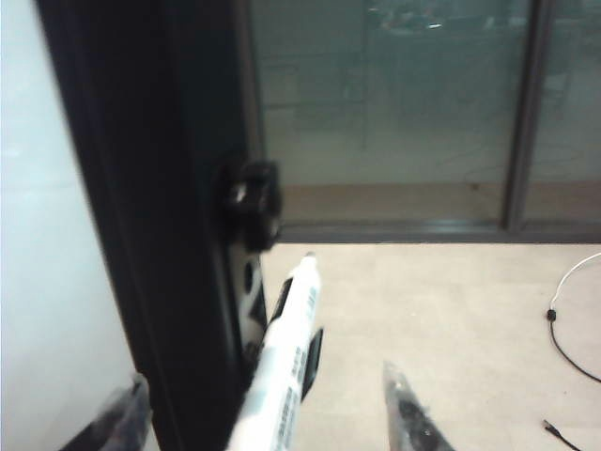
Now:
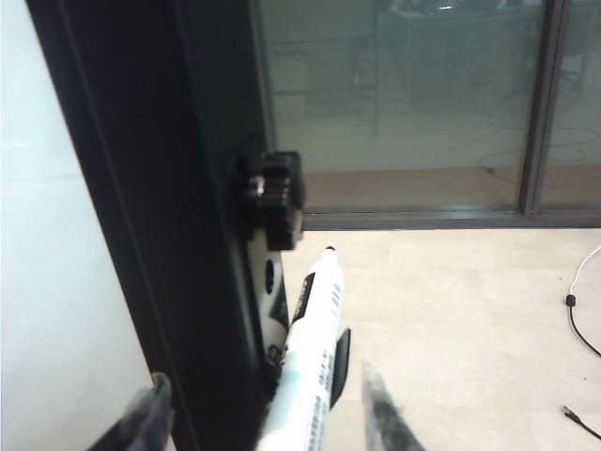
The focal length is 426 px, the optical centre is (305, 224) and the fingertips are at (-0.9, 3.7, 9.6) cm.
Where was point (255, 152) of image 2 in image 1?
[237, 163]
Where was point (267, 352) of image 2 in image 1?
[245, 349]
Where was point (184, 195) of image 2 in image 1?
[173, 201]
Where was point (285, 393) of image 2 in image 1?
[260, 385]
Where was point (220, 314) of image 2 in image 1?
[202, 309]
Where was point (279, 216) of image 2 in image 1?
[256, 222]
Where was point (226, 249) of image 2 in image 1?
[209, 249]
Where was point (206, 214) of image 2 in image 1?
[191, 218]
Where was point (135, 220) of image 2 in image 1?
[129, 223]
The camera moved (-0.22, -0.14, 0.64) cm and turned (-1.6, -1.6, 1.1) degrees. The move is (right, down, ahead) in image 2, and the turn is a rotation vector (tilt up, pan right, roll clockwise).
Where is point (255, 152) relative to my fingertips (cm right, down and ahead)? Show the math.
Match in image 1: (237, 163)
Lens distortion: small
With the camera's turn undone = (237, 163) rotated by (1.6, 1.6, -1.1) degrees = (248, 152)
Shift in x = 248 − 255 = -7 px, too small to triangulate
Estimated depth ≈ 9.4 cm
Right of the camera = (x − centre x) × depth / focal length = (255 − 305) × 9.4 / 426 = -1.1 cm
Down from the camera = (y − centre y) × depth / focal length = (152 − 224) × 9.4 / 426 = -1.6 cm
Offset = (right, down, depth) − fingertips = (-1.1, -1.6, 9.4) − (-0.9, 3.7, 9.6) = (-0.2, -5.3, -0.2) cm
Would the fingertips close on that exact spot? no
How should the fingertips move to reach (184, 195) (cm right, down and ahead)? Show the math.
Match in image 1: (173, 201)
Lens distortion: small
With the camera's turn undone = (173, 201) rotated by (1.6, 1.6, -1.1) degrees = (185, 192)
Shift in y = 192 − 195 = -3 px, too small to triangulate
Estimated depth ≈ 8.0 cm
Right of the camera = (x − centre x) × depth / focal length = (184 − 305) × 8.0 / 426 = -2.3 cm
Down from the camera = (y − centre y) × depth / focal length = (195 − 224) × 8.0 / 426 = -0.5 cm
Offset = (right, down, depth) − fingertips = (-2.3, -0.5, 8.0) − (-0.9, 3.7, 9.6) = (-1.4, -4.2, -1.6) cm
Would the fingertips close on that exact spot? no
